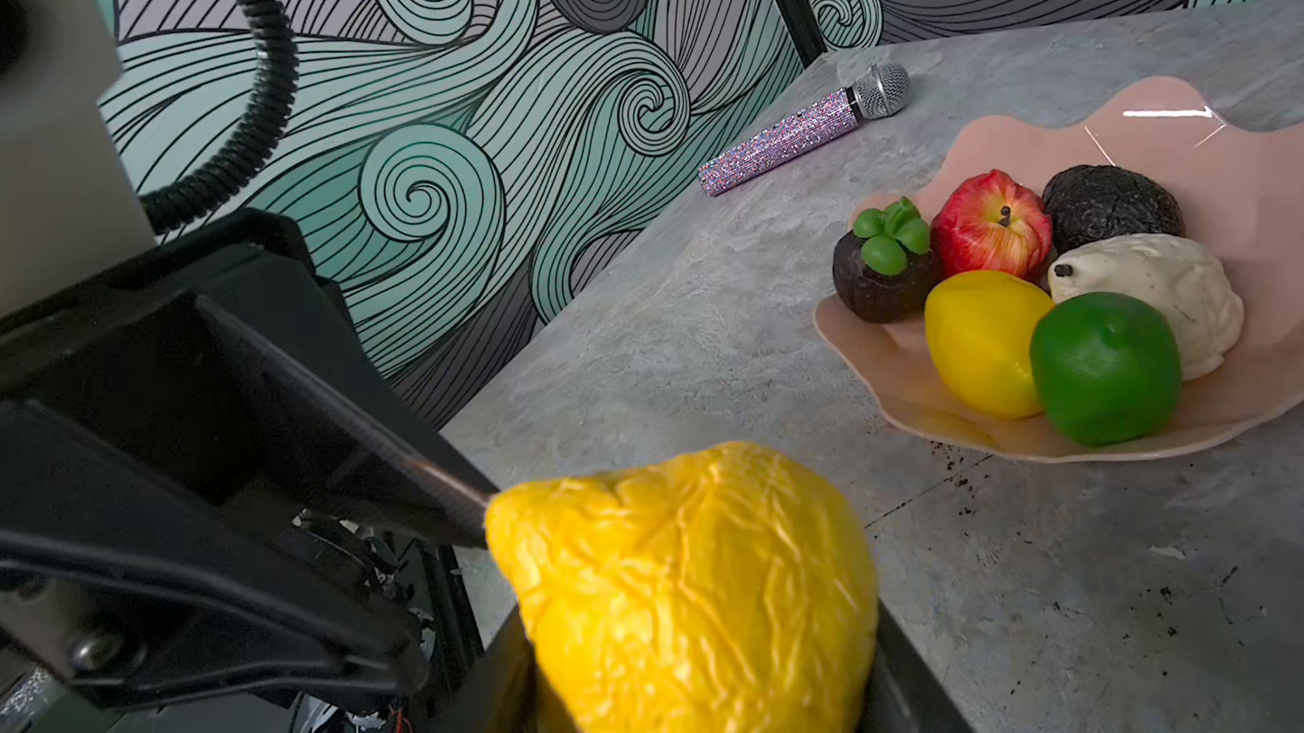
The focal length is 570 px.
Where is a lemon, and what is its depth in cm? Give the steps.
Location: (982, 309)
Edge pixels: (977, 409), (993, 270)
Apparent size = √((993 - 977)² + (409 - 270)²) = 140 px
Actual size ≈ 6.5 cm
Depth = focal length × actual size / apparent size = 570 × 6.5 / 140 = 26.5 cm
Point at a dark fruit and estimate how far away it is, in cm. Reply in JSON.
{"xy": [1101, 203], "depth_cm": 30.1}
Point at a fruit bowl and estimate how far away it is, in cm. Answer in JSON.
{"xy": [1278, 196], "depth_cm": 28.0}
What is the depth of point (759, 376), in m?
0.44
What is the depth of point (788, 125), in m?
0.62
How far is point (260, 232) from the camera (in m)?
0.15
